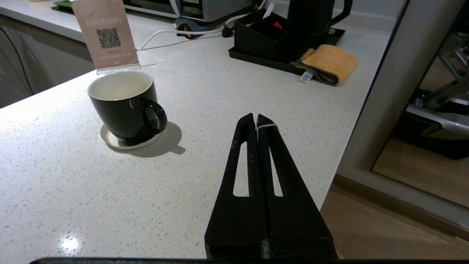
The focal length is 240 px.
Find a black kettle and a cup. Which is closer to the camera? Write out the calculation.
Black kettle: at (311, 18), depth ≈ 66.8 cm
Cup: at (123, 106), depth ≈ 32.4 cm
Compare the depths: 32.4 < 66.8
Closer to the camera: cup
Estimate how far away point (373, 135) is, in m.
1.05
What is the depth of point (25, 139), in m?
0.40
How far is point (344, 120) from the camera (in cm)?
44.5
